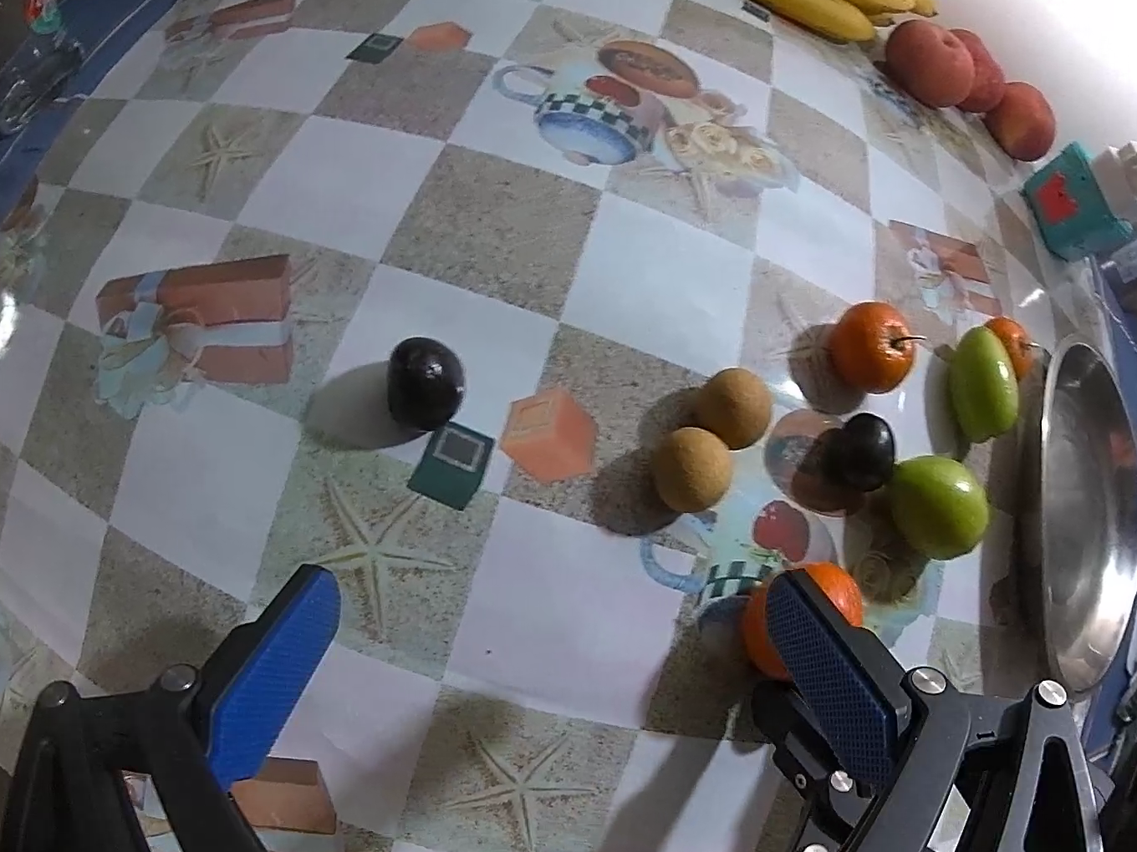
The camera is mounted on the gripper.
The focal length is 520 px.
Moving the green fruit @ 940,510 over to the small round black fruit @ 425,378 requires a horizontal shift in the frame to the left.
Vertical direction in the photo, the small round black fruit @ 425,378 to the green fruit @ 940,510: down.
